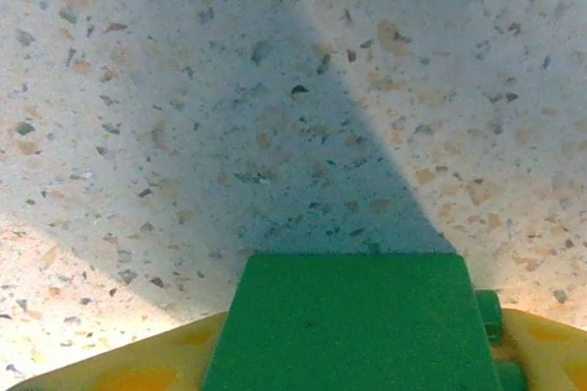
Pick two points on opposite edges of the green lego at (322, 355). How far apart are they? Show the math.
Actual size: about 3.8 cm
Endpoints: (214, 355), (489, 355)
Size in the image = 489 - 214 = 275 px
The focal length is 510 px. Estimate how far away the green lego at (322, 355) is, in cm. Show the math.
Depth = focal length * actual size / size in the image = 510 * 3.8 / 275 = 7.0 cm
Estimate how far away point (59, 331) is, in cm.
10.1
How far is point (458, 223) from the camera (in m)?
0.088
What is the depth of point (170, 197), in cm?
8.8
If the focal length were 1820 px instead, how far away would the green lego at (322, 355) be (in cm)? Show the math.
Depth = focal length * actual size / size in the image = 1820 * 3.8 / 275 = 25.1 cm
